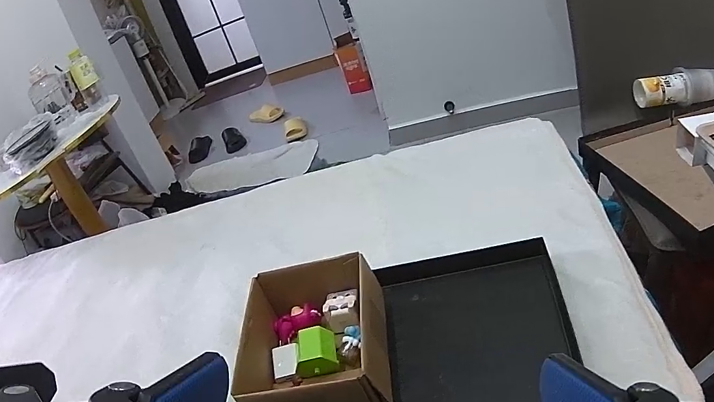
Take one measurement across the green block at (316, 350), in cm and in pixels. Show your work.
Actual size ≈ 5.0 cm
Edges: (296, 355), (336, 347)
Size in pixels = √((336 − 296)² + (355 − 347)²) = 41 px
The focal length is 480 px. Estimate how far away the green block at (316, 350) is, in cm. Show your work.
Depth = focal length × actual size / size in pixels = 480 × 5.0 / 41 = 58.5 cm
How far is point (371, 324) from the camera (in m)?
0.54
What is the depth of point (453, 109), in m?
1.89
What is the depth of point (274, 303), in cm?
64.7
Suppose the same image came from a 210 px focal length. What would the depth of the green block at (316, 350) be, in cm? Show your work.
Depth = focal length × actual size / size in pixels = 210 × 5.0 / 41 = 25.6 cm
